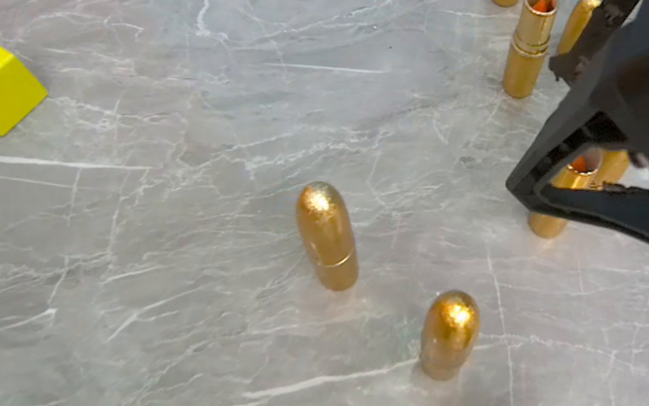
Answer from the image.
how far away is the point at <262, 326> from the point at <75, 347>
[inches]
Around 3.0 inches
For the point at <631, 100> and the point at <75, 347>, which is farther from the camera?
The point at <75, 347>
From this vantage point, how far off is the point at <203, 218>? [inches]
Around 10.5 inches
Say how far the point at <50, 294> is from the point at <631, 100>. [inches]
Around 9.7 inches
What is the direct line distance between the point at <99, 263> and the point at <203, 218>? [inches]
Around 1.8 inches
how far away is the point at <262, 326> from the camera in this shot
[inches]
Around 9.5 inches
